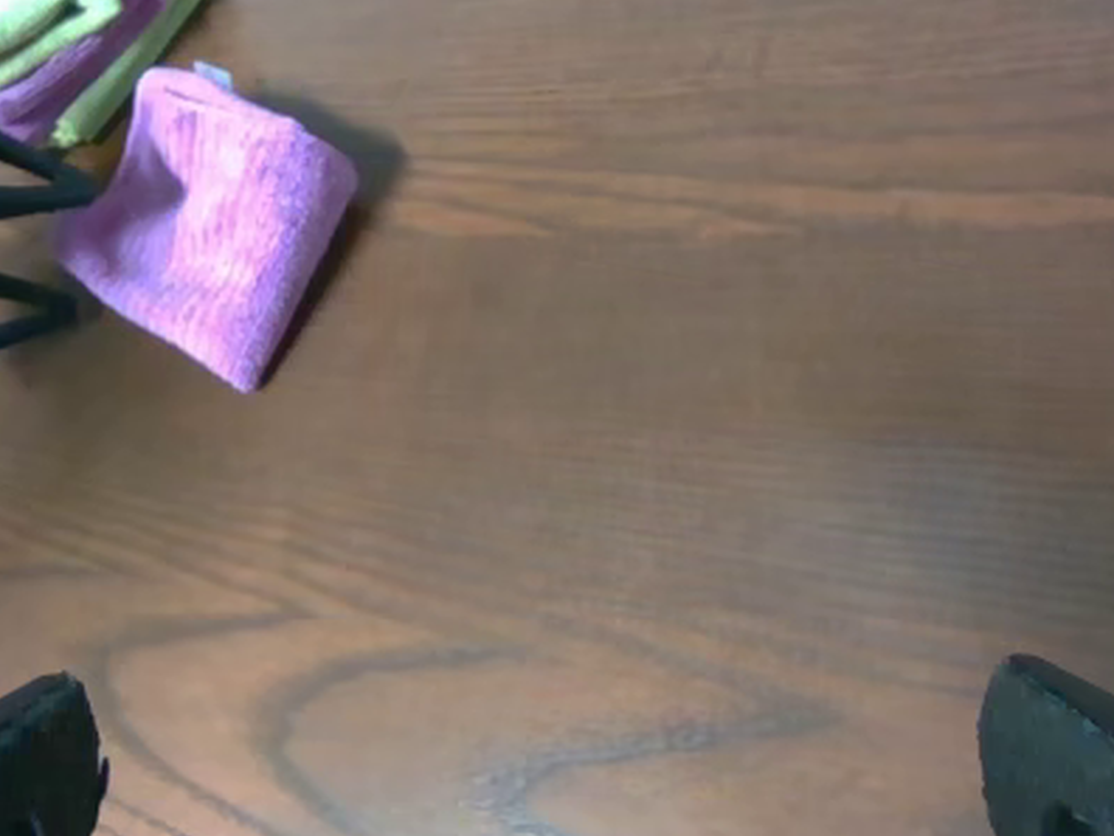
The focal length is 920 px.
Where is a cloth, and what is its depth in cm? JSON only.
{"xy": [198, 240], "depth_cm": 42.4}
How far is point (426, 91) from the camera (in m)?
0.477
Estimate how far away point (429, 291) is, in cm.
41.0
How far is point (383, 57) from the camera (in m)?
0.503
